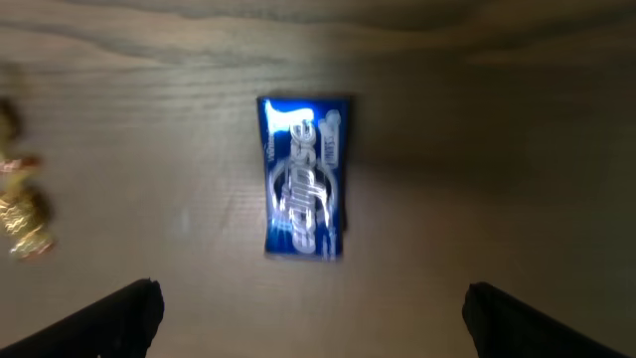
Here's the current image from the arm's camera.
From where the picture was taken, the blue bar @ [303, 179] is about 148 millimeters away.
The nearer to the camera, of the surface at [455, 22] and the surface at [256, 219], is the surface at [455, 22].
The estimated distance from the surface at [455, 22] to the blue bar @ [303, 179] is 99 millimeters.
